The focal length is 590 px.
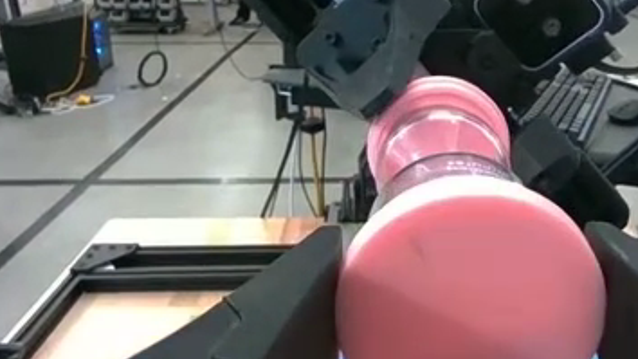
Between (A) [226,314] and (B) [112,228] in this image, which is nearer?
(A) [226,314]

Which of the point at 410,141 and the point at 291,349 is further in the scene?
the point at 410,141

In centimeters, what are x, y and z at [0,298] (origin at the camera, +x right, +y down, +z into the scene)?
(-109.9, 41.2, 226.3)

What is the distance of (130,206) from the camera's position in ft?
9.346

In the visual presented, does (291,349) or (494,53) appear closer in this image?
(291,349)

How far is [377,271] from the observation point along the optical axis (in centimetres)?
8.9

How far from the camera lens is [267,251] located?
0.761 meters

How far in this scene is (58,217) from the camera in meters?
2.793

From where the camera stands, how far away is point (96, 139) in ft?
11.938

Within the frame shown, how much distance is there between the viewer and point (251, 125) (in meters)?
3.757

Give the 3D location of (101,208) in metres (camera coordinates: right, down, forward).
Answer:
(-0.976, 0.126, 2.864)

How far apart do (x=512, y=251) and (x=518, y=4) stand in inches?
7.15

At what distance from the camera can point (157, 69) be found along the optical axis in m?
4.913

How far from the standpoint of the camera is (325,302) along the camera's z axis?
9.0 centimetres

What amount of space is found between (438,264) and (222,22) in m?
6.301

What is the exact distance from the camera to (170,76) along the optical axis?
480.4cm

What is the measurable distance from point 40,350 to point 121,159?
283.9 centimetres

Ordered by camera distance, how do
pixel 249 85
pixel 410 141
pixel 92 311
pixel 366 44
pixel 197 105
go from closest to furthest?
pixel 410 141 → pixel 366 44 → pixel 92 311 → pixel 197 105 → pixel 249 85

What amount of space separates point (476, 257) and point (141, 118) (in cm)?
408.0

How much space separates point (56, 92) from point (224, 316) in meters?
4.613

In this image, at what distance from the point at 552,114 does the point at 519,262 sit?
37.46 inches

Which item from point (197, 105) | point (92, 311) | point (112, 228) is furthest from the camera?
point (197, 105)

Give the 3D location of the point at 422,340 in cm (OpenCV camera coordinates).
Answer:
(1.6, 2.5, 9.0)
